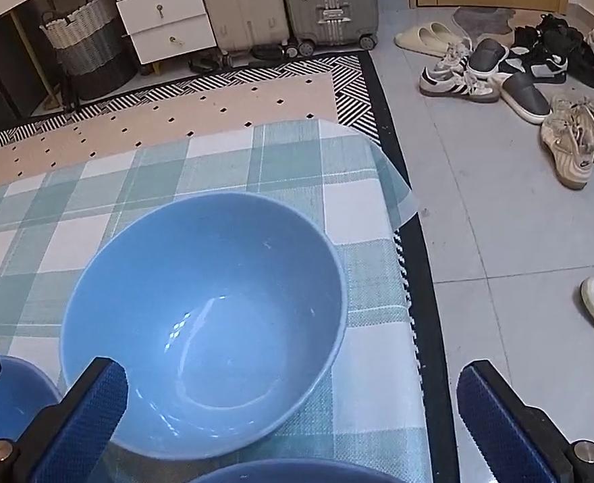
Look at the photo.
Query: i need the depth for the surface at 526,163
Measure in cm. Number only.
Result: 114.5
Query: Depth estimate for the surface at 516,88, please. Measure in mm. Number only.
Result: 1309
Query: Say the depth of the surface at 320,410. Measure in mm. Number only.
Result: 288
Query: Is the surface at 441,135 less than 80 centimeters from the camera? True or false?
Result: False.
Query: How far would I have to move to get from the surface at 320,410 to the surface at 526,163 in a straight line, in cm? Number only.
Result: 116.9
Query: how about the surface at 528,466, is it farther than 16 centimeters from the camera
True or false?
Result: False.
